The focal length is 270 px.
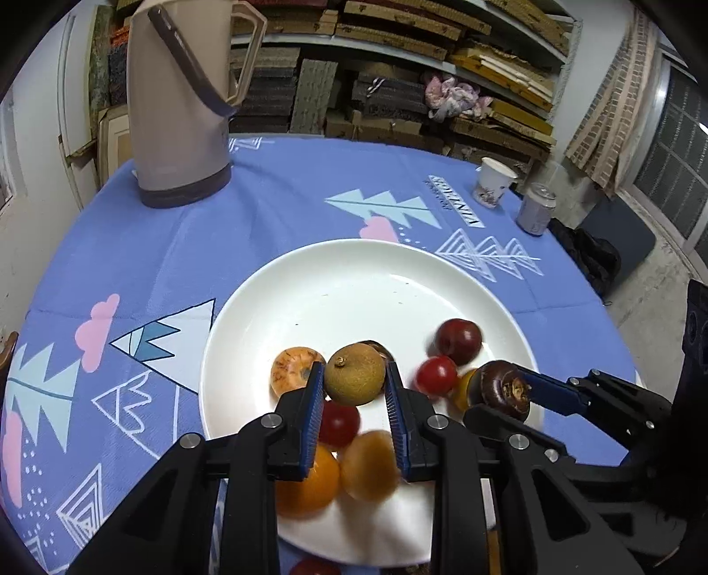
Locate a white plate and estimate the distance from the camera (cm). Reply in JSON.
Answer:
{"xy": [354, 274], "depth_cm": 25.1}

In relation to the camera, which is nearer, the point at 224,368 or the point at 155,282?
the point at 224,368

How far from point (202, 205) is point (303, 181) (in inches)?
6.10

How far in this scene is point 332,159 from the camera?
453 millimetres

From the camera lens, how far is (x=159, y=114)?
0.669 feet

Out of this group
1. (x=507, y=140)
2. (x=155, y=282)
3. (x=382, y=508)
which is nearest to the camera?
(x=382, y=508)

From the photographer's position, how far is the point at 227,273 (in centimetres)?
24.5

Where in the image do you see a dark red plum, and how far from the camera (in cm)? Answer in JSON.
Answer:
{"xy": [458, 340], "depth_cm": 19.2}

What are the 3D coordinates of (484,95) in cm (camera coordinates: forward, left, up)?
(102.5, -69.6, 110.7)

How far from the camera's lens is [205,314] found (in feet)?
0.695

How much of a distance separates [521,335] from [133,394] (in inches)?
13.08

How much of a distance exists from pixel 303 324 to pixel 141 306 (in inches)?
6.37

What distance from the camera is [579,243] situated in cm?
86.1

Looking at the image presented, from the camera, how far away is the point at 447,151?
48.78 inches

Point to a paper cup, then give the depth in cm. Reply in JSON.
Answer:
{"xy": [493, 181], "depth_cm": 42.3}

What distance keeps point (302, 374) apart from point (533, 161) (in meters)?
1.974

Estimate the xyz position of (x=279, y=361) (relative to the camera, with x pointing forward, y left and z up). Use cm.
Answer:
(15.9, 4.6, -3.7)

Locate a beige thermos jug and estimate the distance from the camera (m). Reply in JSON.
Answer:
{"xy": [181, 102], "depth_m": 0.206}

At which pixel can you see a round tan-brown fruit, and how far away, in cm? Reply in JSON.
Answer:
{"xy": [354, 373], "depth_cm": 10.7}

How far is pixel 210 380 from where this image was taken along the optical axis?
147 mm

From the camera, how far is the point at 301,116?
3.542ft

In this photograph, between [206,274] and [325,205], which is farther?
[325,205]
